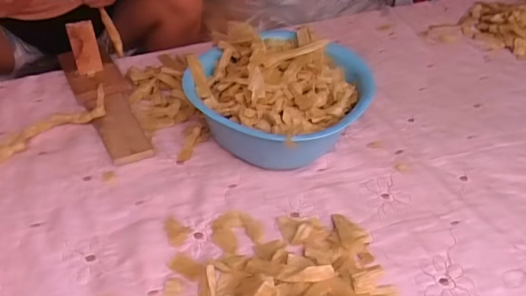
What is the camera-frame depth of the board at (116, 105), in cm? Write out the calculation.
Edges: (66, 25), (145, 158)
Actual size parallel to the image plane ≈ 25.7 cm
Size in the image = √((145 − 66)² + (158 − 25)²) = 155 px
Focal length ≈ 460 px
Distance from the camera = focal length × actual size ÷ size in the image = 460 × 25.7 ÷ 155 = 76.3 cm
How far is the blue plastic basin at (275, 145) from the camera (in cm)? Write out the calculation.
Edges: (183, 90), (375, 90)
Actual size parallel to the image plane ≈ 30.1 cm
Size in the image = 375 − 183 = 192 px
Distance from the camera = focal length × actual size ÷ size in the image = 460 × 30.1 ÷ 192 = 72.1 cm
